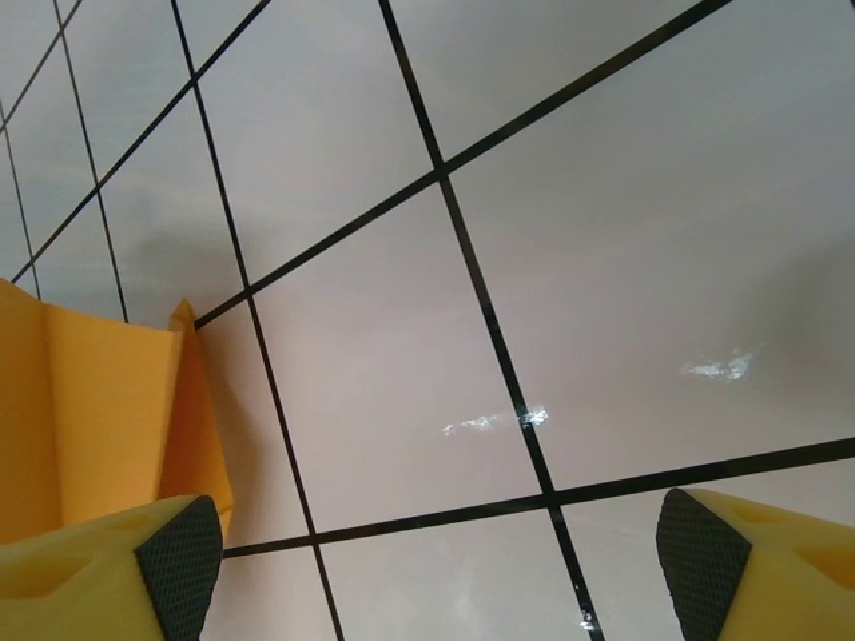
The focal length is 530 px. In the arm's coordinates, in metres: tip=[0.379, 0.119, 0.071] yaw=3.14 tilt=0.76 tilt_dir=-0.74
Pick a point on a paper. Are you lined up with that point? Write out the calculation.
Paper: pixel (94, 414)
Going straight down, the gripper lands at: (566, 453)
Gap right in the picture: about -0.163 m
Gap up in the picture: about 0.006 m
Picture right, in the arm's axes = (cos(yaw), sin(yaw)) = (cos(3.14), sin(3.14)) = (-1.000, 0.002)
Picture up, in the arm's axes = (-sin(yaw), cos(yaw)) = (-0.002, -1.000)
Move = gap right * picture right + gap up * picture up = -0.163 * (-1.000, 0.002) + 0.006 * (-0.002, -1.000) = (0.163, -0.006) m
Target = tip + move = (0.379, 0.119) + (0.163, -0.006) = (0.542, 0.113) m
Distance to move = sqrt(0.163^2 + (-0.006)^2) = 0.163 m
Lined up (within 0.02 m)? 0.163 >= 0.02, so no
